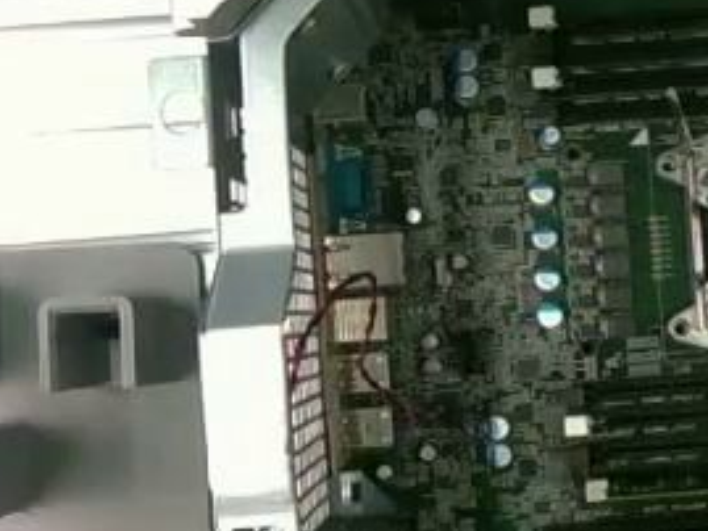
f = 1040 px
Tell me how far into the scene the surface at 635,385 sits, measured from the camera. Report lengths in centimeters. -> 34.2 cm.
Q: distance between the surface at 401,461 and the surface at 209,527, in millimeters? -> 76 mm.
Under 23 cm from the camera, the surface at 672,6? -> No.
